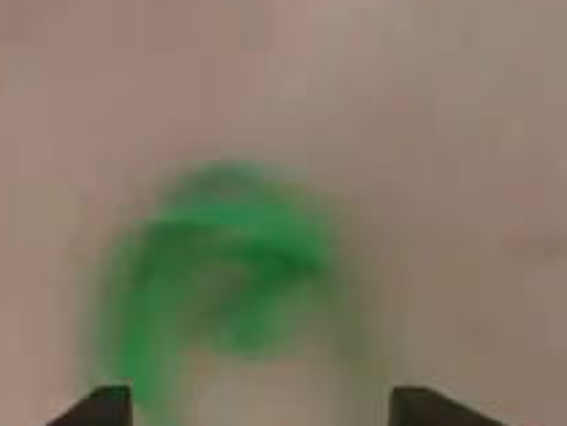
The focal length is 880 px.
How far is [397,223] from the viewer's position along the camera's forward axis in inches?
6.00

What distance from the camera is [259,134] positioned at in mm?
153

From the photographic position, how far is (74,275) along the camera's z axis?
0.513 ft

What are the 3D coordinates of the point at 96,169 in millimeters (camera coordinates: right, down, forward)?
(-34, -8, 155)

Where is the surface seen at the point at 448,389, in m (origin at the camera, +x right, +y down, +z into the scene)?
(0.028, 0.030, 0.153)

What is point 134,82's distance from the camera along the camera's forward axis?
0.154 meters

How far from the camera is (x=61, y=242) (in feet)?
0.513

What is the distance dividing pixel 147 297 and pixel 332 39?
5.5 cm

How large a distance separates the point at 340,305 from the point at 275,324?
0.039ft

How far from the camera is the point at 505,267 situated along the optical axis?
0.496ft

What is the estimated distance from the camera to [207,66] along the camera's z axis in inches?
6.04

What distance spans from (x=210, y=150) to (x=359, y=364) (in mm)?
45

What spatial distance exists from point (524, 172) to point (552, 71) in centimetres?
1.6

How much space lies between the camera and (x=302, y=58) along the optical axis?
0.152 m

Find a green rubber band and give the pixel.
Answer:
(231, 345)
